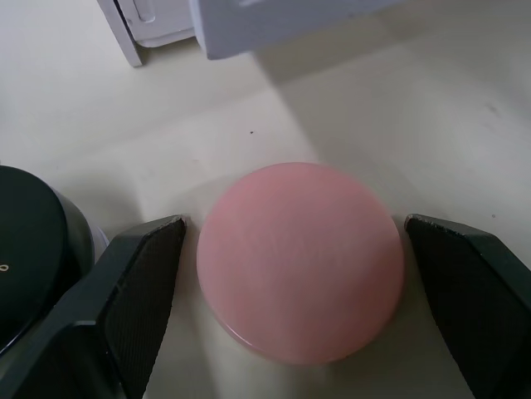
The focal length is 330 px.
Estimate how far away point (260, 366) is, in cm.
8.4
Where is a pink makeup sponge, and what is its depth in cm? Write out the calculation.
Location: (301, 255)
Endpoints: (197, 263), (403, 263)
Span in the image = 403 - 197 = 206 px
True span ~ 5.1 cm
Distance = focal length * true span / span in the image = 330 * 5.1 / 206 = 8.2 cm
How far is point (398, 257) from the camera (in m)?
0.081
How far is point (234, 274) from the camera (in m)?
0.080
